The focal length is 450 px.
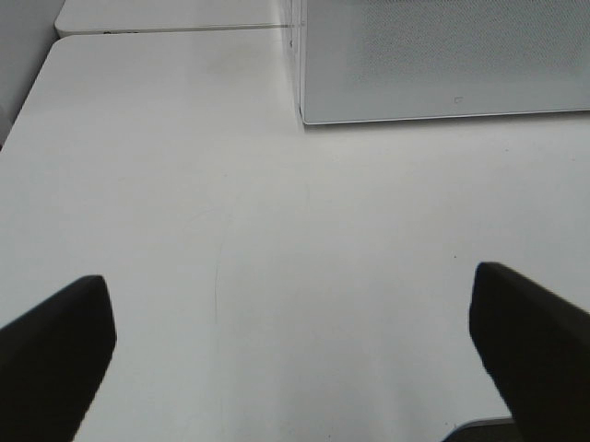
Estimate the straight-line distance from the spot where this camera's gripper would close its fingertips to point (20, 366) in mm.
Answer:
62

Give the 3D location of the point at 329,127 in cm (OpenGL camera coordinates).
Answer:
(4.3, 8.7, -53.9)

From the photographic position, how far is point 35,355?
0.088 m

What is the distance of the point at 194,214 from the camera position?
0.453 metres

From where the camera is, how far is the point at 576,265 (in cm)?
41.4

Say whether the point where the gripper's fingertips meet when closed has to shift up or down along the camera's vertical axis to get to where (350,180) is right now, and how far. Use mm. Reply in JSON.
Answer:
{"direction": "up", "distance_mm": 53}

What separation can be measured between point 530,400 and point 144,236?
15.31 inches

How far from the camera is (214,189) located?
1.561 ft

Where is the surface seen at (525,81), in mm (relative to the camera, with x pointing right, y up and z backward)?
(250, 129, -494)

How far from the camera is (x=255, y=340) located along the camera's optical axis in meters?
0.367

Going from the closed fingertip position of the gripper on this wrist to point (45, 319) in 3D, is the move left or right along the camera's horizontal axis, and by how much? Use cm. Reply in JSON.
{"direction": "left", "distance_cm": 5.1}

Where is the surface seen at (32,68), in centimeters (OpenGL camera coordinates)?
(-35.1, 17.9, -62.0)

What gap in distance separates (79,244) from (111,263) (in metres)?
0.041

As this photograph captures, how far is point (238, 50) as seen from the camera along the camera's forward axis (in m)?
0.651

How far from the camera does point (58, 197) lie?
46.9cm

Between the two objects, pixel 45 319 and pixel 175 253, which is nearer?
pixel 45 319

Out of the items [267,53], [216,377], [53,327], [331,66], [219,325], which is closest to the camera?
[53,327]

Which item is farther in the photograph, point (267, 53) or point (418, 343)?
point (267, 53)

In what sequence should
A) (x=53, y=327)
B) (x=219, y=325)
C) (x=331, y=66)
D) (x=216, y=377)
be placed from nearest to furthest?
1. (x=53, y=327)
2. (x=216, y=377)
3. (x=219, y=325)
4. (x=331, y=66)

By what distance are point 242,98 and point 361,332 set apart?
0.336 metres

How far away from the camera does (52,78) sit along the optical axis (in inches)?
23.82

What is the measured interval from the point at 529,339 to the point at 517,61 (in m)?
0.453

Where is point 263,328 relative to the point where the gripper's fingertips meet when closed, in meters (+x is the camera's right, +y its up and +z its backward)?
(-0.024, -0.073, -0.253)

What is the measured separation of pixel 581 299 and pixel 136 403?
0.370 metres

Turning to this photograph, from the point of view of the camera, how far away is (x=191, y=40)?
667 millimetres

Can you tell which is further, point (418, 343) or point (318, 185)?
point (318, 185)

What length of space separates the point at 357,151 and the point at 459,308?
0.204 metres
